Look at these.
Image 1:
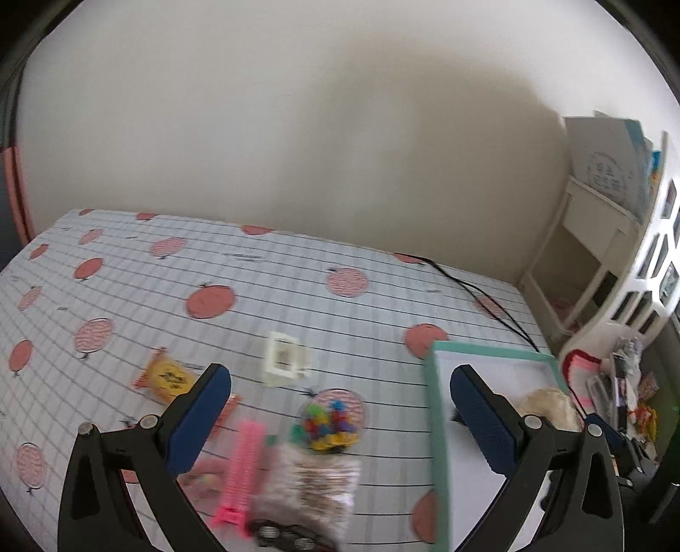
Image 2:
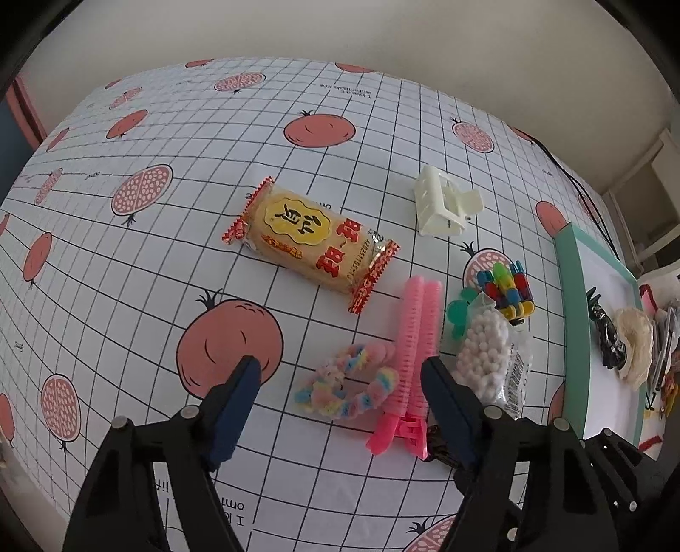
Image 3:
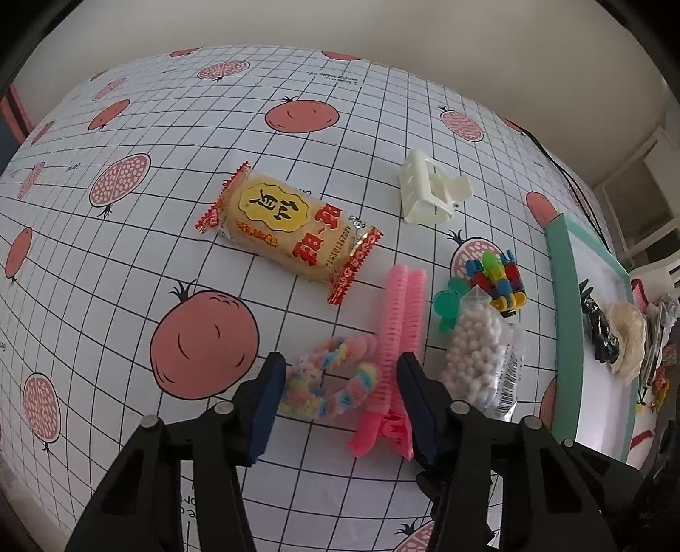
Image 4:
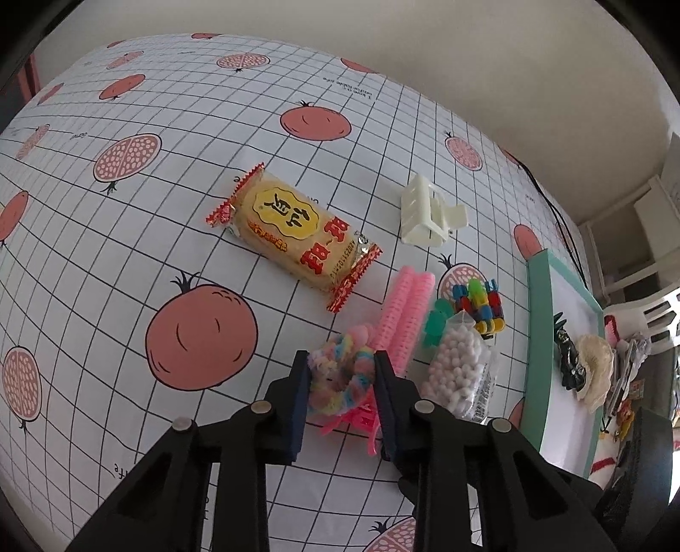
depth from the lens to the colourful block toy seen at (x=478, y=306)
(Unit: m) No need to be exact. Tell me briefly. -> 0.16 metres from the camera.
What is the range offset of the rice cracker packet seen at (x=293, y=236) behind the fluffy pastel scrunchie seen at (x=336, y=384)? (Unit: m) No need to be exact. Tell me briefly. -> Around 0.03 metres, I think.
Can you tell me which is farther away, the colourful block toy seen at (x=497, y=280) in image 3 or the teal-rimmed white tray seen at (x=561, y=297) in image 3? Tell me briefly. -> Farther: the teal-rimmed white tray
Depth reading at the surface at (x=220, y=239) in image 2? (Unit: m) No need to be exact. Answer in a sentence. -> The surface at (x=220, y=239) in image 2 sits about 0.17 metres away.
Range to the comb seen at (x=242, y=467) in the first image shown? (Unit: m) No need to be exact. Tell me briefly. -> 0.16 metres from the camera.
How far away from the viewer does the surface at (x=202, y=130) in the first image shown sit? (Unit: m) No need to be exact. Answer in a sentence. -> It's about 0.43 metres away.
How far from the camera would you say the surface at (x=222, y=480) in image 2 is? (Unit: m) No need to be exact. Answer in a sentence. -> I'd estimate 0.12 metres.
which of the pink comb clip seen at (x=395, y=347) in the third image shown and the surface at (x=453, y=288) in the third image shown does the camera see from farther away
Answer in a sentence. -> My answer is the surface at (x=453, y=288) in the third image shown.
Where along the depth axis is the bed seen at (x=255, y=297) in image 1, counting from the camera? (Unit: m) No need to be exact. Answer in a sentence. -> The camera is 0.34 metres from the bed seen at (x=255, y=297) in image 1.
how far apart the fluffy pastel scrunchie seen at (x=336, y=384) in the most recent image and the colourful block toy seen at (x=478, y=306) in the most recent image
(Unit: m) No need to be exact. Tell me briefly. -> Looks like 0.12 metres.
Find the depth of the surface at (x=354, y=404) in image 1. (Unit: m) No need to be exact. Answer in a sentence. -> It's 0.25 metres away.
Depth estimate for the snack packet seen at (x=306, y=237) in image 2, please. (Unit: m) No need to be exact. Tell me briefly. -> Around 0.15 metres.
